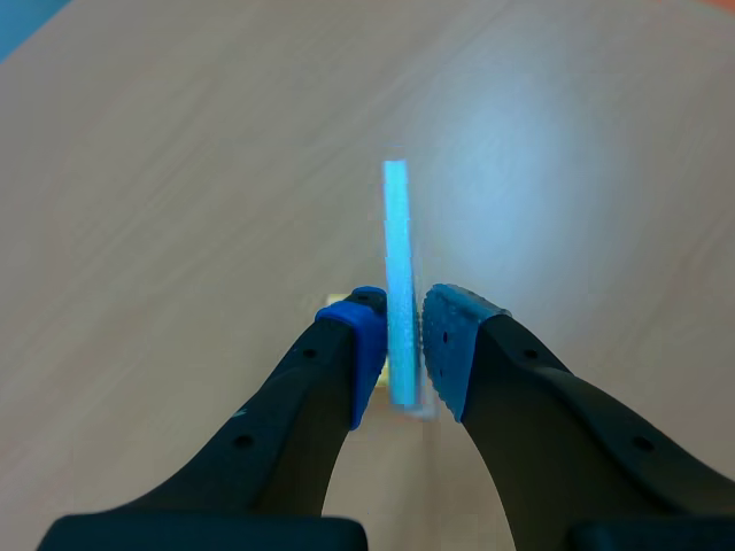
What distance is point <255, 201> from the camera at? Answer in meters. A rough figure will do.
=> 0.22
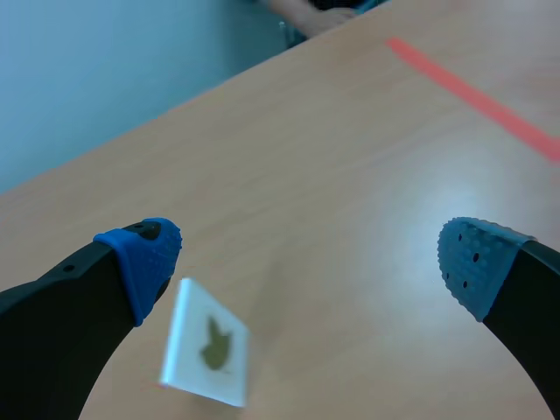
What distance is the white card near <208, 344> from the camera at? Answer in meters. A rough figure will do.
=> 0.23
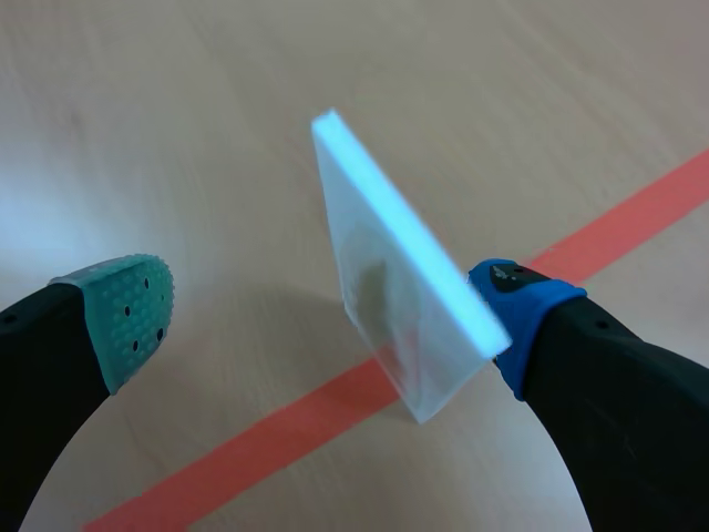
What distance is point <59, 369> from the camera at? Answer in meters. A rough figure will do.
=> 0.08
